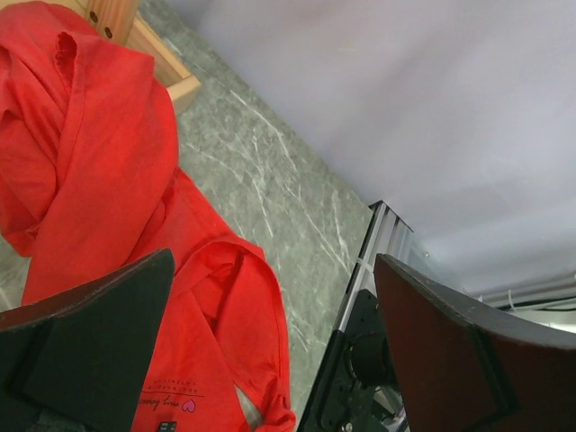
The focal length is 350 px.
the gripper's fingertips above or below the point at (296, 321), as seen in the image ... Above.
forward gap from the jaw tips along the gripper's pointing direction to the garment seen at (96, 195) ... 0.106 metres.
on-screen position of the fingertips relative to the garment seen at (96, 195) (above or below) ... Below.
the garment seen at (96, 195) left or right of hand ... Left.
